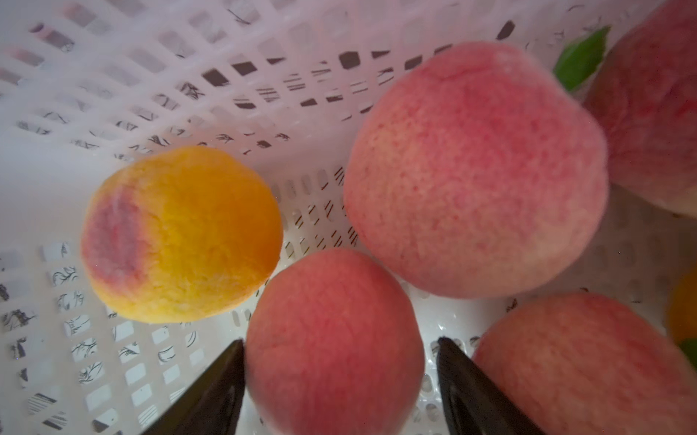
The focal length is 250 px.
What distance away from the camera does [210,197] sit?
0.085 m

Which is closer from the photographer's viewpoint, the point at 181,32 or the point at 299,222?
the point at 181,32

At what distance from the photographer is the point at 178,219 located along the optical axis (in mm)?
80

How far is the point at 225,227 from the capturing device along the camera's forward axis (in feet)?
0.289

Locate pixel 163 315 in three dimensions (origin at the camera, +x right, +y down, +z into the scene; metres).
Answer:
(-0.066, 0.033, 0.087)

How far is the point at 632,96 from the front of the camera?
7.2 centimetres

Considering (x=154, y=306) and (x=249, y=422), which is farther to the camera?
(x=249, y=422)

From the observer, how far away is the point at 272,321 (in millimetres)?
80

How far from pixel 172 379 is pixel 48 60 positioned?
19.5 centimetres

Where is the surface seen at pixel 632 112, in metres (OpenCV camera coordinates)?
(0.082, -0.028, 0.074)

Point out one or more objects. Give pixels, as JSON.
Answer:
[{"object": "soft round pink peach", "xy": [334, 341]}]

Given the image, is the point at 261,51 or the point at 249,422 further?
the point at 249,422

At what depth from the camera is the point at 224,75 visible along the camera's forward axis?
0.078 metres

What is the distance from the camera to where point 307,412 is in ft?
0.225

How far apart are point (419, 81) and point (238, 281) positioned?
88 mm

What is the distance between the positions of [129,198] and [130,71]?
1.42 inches

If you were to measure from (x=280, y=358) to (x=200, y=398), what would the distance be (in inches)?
0.87

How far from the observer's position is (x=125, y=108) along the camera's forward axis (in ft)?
0.278
